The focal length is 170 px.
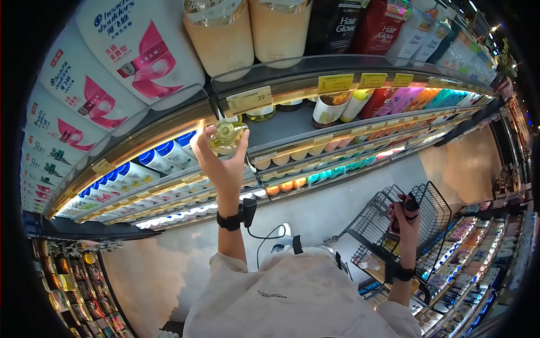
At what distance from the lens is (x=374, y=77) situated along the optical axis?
0.810ft

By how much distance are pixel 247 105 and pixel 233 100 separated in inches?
1.00

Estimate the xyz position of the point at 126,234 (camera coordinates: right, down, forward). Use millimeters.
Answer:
(-1262, 502, 906)

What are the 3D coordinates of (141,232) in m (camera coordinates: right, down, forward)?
(-1.283, 0.536, 1.112)

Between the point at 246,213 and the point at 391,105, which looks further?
the point at 391,105

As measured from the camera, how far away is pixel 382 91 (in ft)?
1.204

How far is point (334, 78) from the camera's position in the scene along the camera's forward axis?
0.239 meters

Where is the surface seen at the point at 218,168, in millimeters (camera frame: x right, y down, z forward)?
(-111, -9, 291)

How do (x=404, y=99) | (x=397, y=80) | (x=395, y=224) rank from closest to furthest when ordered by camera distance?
(x=397, y=80), (x=395, y=224), (x=404, y=99)

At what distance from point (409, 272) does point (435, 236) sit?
2.954 feet

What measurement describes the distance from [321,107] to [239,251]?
40.2 cm

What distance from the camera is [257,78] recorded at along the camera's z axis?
0.719 feet

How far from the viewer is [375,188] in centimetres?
159.9

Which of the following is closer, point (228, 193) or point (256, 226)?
point (228, 193)

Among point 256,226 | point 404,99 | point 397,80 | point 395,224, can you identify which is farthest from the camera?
point 256,226

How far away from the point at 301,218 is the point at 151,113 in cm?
145.7

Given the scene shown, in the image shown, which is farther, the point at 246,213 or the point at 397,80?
the point at 246,213

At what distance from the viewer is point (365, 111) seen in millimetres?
470

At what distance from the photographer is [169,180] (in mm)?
463

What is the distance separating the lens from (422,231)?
33.36 inches

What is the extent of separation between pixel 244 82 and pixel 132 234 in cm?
156.7

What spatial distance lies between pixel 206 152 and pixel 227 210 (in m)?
0.129

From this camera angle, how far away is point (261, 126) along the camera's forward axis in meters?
0.530
